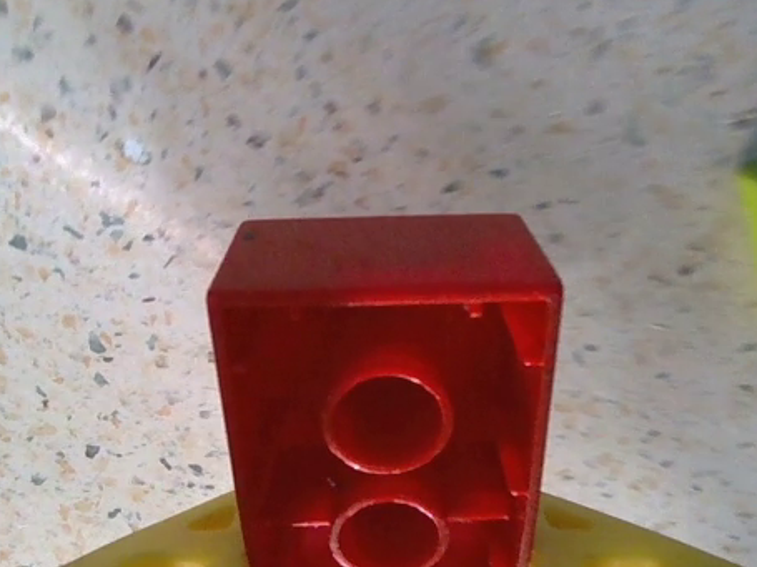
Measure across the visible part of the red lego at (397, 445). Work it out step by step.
Real size ≈ 3.1 cm
Endpoints: (230, 445), (543, 445)
Size in pixels = 543 - 230 = 313 px
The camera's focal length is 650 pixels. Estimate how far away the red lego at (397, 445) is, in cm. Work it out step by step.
Depth = focal length × real size / size in pixels = 650 × 3.1 / 313 = 6.4 cm
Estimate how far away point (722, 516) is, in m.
0.140
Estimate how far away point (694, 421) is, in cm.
13.1
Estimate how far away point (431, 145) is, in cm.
11.0
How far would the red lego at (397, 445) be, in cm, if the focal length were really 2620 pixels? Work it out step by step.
Depth = focal length × real size / size in pixels = 2620 × 3.1 / 313 = 25.9 cm
